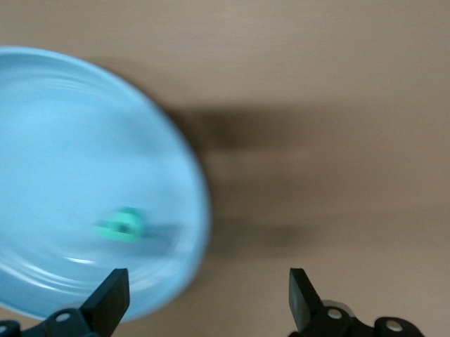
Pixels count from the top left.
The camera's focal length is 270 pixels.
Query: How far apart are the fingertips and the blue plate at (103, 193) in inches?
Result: 3.7
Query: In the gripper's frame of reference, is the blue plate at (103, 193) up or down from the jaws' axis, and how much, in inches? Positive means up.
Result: 1.7
